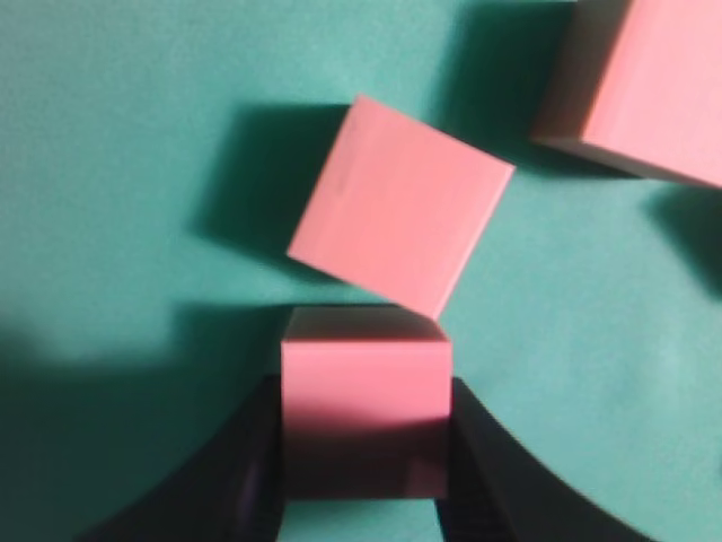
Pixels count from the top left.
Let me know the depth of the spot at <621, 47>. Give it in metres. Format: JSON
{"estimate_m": 0.093}
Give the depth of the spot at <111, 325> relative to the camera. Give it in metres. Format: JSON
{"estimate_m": 0.130}
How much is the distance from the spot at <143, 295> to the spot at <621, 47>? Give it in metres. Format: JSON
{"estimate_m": 0.110}
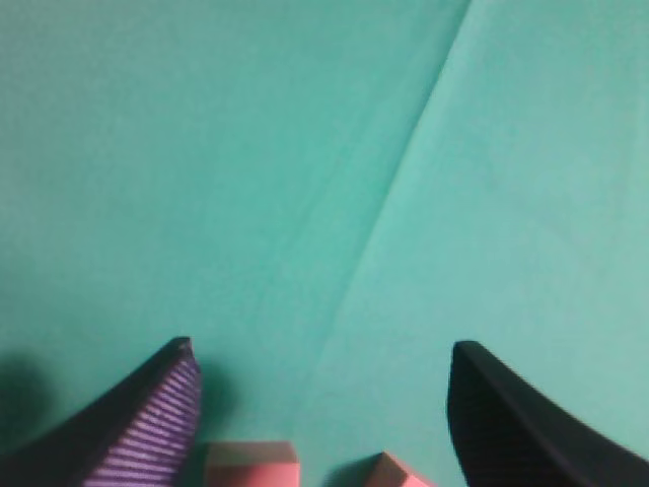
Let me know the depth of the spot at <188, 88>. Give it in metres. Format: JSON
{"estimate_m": 0.219}
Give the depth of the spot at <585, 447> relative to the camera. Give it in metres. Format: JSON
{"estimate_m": 0.075}
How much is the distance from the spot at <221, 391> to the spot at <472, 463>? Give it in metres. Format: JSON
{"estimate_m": 0.131}
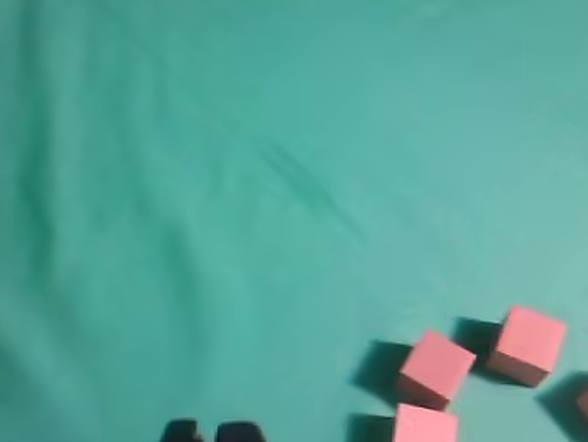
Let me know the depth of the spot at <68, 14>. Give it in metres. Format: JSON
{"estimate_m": 0.631}
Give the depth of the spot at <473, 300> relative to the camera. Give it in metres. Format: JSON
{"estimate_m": 0.505}
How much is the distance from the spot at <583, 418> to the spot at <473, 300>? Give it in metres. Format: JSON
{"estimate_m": 0.088}
